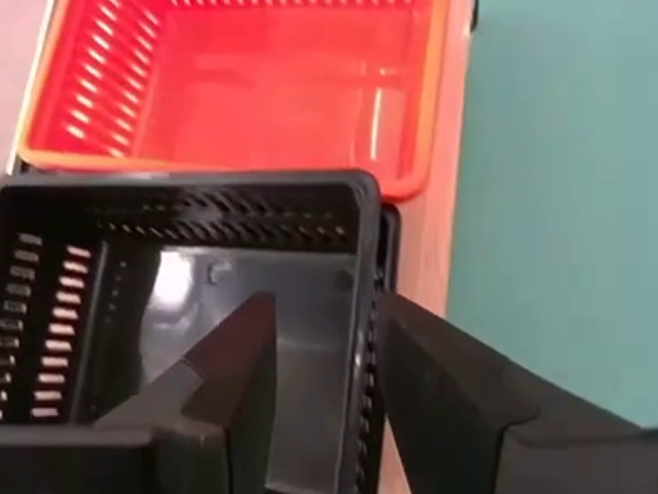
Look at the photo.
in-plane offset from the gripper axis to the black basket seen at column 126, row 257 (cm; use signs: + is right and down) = (-8, 4)
